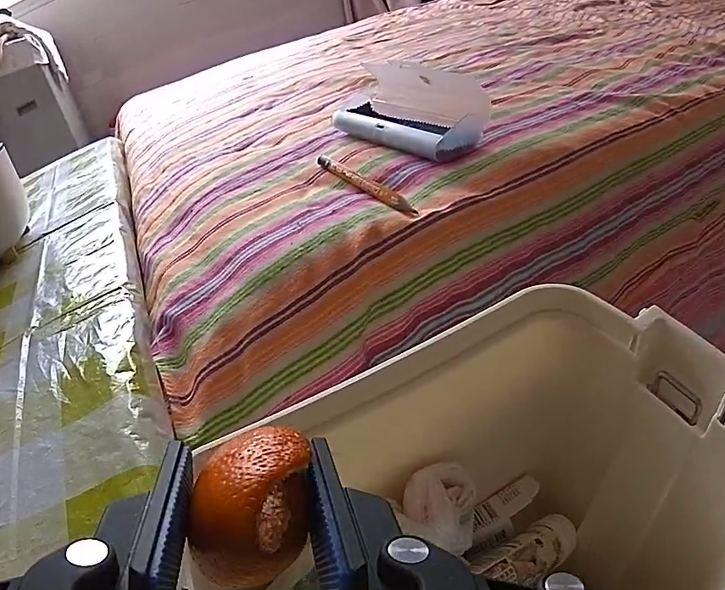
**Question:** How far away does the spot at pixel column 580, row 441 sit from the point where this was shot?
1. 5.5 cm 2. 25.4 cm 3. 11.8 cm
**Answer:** 2.

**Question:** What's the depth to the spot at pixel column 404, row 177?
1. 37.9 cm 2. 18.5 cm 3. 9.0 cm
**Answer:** 1.

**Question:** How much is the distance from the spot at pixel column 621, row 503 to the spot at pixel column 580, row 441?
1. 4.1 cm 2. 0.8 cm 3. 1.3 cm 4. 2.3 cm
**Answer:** 1.

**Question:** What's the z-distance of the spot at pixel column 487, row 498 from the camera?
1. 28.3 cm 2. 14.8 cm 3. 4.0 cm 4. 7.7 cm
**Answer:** 1.

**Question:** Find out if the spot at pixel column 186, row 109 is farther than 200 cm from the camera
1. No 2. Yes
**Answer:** 1.

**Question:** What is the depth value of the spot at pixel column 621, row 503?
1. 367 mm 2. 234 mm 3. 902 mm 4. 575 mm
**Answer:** 2.

